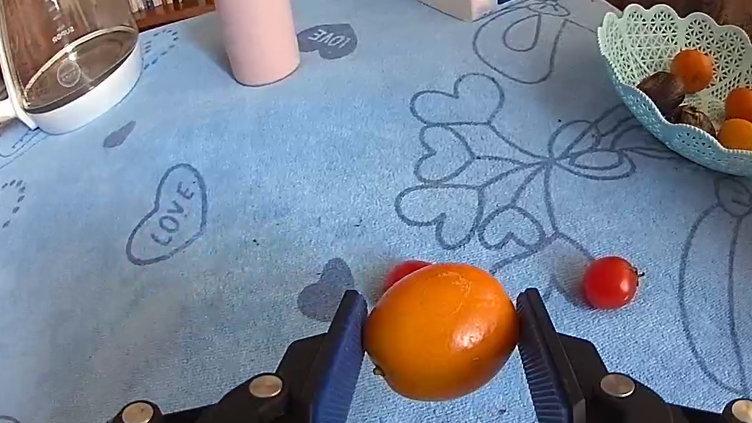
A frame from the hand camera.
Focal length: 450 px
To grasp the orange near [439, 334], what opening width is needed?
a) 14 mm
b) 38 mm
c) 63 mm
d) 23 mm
b
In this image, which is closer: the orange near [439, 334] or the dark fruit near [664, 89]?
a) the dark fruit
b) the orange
b
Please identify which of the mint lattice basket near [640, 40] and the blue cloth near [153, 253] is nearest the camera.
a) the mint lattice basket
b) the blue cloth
b
